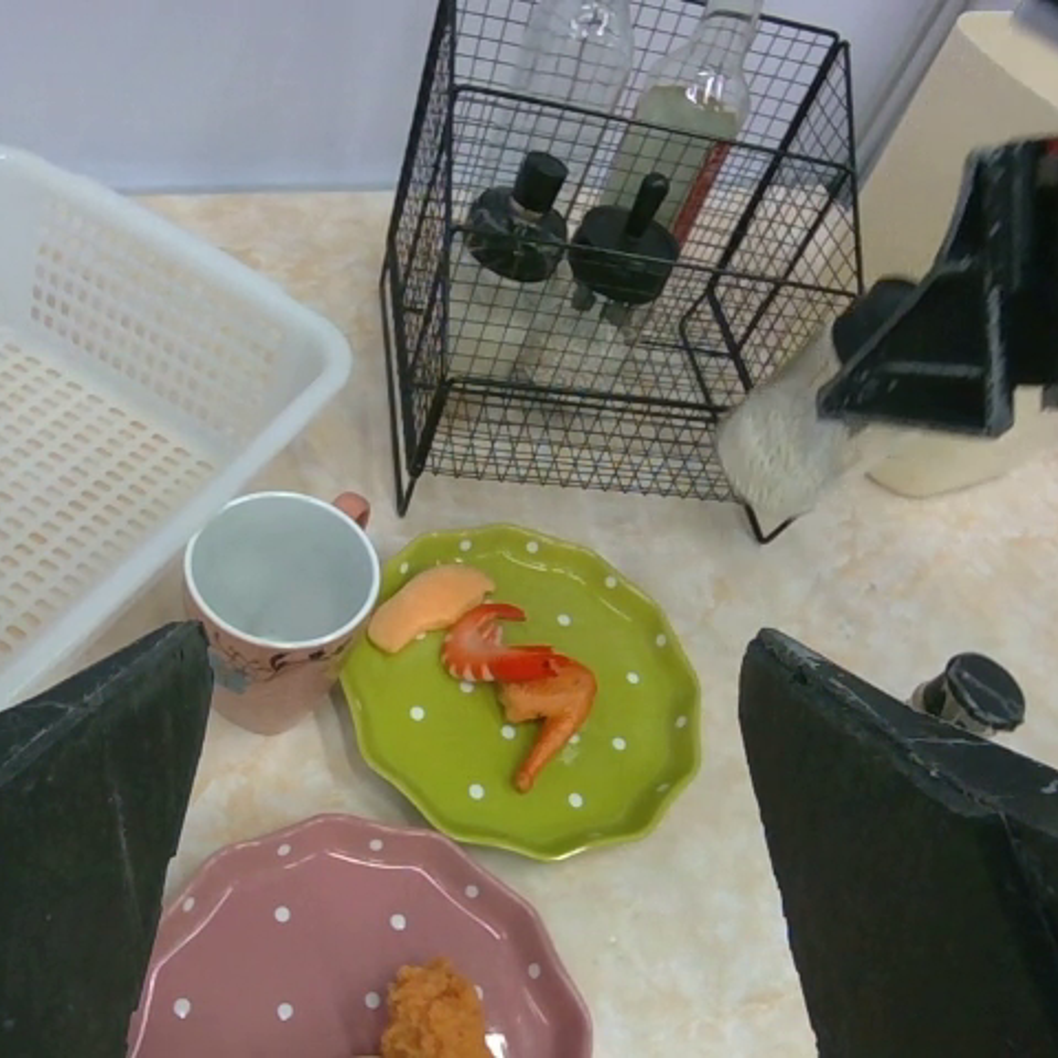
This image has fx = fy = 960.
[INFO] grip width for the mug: 2.9in
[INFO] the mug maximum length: 4.5in
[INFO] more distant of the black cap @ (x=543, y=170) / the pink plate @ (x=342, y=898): the black cap
